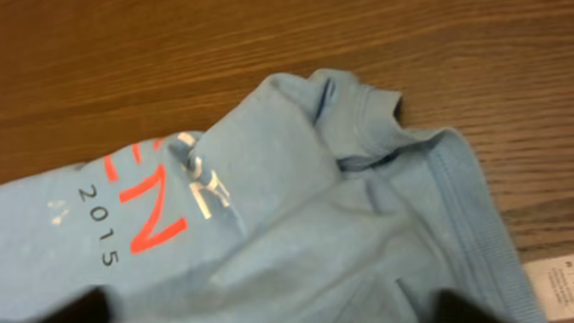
greater camera distance (pixel (35, 238), pixel (204, 304)): Pixel (35, 238).
farther one between pixel (483, 85) and pixel (329, 45): Pixel (329, 45).
more remote of pixel (496, 225) and pixel (11, 57): Pixel (11, 57).
pixel (35, 238) → pixel (204, 304) length: 16 centimetres.
est. distance pixel (496, 225) to pixel (282, 168): 11 centimetres.
depth at pixel (282, 168): 22 centimetres.
